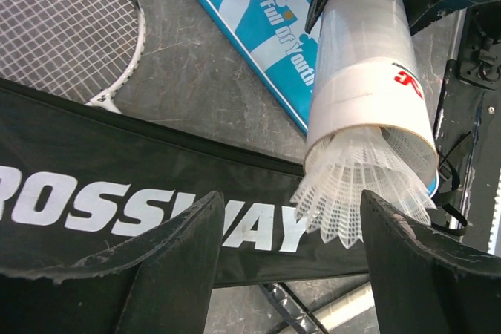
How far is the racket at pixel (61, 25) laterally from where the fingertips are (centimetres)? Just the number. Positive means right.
-25
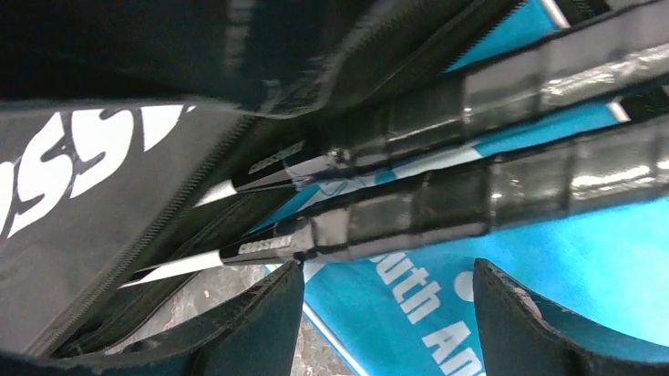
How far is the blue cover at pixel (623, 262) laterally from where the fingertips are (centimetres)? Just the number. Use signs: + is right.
8
